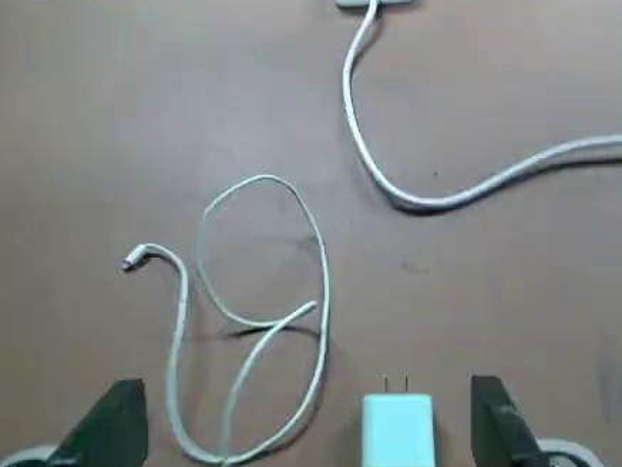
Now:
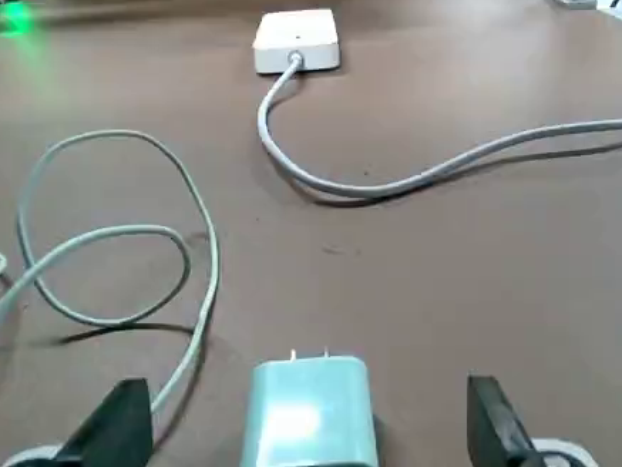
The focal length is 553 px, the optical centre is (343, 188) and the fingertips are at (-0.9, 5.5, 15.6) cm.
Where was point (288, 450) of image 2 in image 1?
[385, 459]
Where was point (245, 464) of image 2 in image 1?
[363, 465]
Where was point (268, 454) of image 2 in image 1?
[375, 461]
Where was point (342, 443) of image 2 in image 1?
[416, 455]
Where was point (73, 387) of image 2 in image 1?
[252, 376]
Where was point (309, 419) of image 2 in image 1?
[397, 439]
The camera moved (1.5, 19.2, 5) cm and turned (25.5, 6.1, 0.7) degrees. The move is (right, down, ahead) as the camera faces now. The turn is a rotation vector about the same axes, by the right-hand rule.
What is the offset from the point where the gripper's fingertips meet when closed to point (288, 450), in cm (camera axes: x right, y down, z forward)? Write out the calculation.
Match in image 1: (385, 459)
Lens distortion: small
With the camera's turn undone = (385, 459) rotated by (-25.5, -6.1, -0.7) degrees = (337, 883)
Parallax in y = 883 − 450 = 433 px
Pixels from centre = 883 − 188 = 695 px
Depth = (focal length × move down − pixels from centre × move ahead) ÷ parallax = (553 × 19.2 − 695 × 5) ÷ 433 = (10617.6 − 3475) ÷ 433 = 7142.6 ÷ 433 = 16.5 cm
Right of the camera = (x − centre x) × depth ÷ focal length = (288 − 343) × 16.5 ÷ 553 = -1.6 cm
Down from the camera = (y − centre y) × depth ÷ focal length = (450 − 188) × 16.5 ÷ 553 = 7.8 cm
From the fingertips = (right, down, depth) − fingertips = (-1.6, 7.8, 16.5) − (-0.9, 5.5, 15.6) = (-0.7, 2.3, 0.9) cm
Would the fingertips close on that exact spot? no
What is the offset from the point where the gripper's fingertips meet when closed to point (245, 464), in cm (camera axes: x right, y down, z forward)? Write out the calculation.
Match in image 1: (363, 465)
Lens distortion: small
With the camera's turn undone = (363, 465) rotated by (-25.5, -6.1, -0.7) degrees = (305, 900)
Parallax in y = 900 − 464 = 436 px
Pixels from centre = 900 − 188 = 712 px
Depth = (focal length × move down − pixels from centre × move ahead) ÷ parallax = (553 × 19.2 − 712 × 5) ÷ 436 = (10617.6 − 3560) ÷ 436 = 7057.6 ÷ 436 = 16.2 cm
Right of the camera = (x − centre x) × depth ÷ focal length = (245 − 343) × 16.2 ÷ 553 = -2.9 cm
Down from the camera = (y − centre y) × depth ÷ focal length = (464 − 188) × 16.2 ÷ 553 = 8.1 cm
From the fingertips = (right, down, depth) − fingertips = (-2.9, 8.1, 16.2) − (-0.9, 5.5, 15.6) = (-2.0, 2.6, 0.6) cm
Would the fingertips close on that exact spot? no
